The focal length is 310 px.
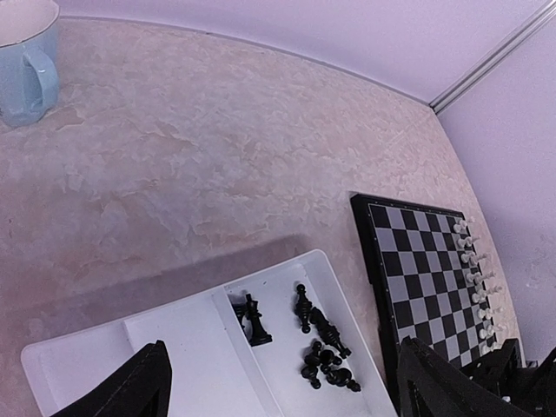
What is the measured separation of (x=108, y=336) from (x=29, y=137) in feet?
0.66

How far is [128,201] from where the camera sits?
0.25 metres

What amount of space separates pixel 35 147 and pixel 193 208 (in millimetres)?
171

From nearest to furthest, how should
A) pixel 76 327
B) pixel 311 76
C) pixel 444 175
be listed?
pixel 76 327 → pixel 311 76 → pixel 444 175

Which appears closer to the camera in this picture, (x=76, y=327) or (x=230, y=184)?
(x=76, y=327)

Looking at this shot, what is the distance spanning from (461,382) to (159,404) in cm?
9.2

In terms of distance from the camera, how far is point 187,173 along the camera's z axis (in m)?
0.29

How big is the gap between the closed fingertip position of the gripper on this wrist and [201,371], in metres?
0.16

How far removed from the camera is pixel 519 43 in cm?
51.8

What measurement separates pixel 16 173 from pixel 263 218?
0.25m

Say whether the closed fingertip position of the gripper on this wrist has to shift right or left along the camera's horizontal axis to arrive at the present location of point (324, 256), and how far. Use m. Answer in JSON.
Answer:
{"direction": "right", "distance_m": 0.041}

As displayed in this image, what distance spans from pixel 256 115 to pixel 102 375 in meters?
0.33

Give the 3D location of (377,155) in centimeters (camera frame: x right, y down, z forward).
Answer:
(15.7, -8.7, 46.8)

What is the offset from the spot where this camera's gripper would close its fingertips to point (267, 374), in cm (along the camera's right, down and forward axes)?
(-1.2, 9.2, 14.5)

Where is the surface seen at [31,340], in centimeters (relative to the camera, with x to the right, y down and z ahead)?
(-18.6, 9.9, 16.3)

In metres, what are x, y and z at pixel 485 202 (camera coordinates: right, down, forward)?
(0.524, -0.017, 0.659)

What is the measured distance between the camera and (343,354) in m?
0.27

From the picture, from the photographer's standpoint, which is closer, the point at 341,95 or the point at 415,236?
the point at 415,236

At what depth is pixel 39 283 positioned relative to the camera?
184 mm

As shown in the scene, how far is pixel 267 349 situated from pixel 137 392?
19.5 centimetres

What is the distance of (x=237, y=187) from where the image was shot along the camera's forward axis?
31.5 cm

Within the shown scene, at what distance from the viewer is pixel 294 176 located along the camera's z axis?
14.18 inches

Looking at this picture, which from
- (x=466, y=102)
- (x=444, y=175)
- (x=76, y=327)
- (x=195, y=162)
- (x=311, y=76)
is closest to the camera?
(x=76, y=327)

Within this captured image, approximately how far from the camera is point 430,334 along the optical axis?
33.3cm

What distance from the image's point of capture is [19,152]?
0.21 meters

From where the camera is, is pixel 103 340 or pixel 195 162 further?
pixel 195 162

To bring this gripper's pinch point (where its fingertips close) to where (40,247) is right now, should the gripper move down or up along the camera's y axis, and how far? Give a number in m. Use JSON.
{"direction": "up", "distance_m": 0.020}
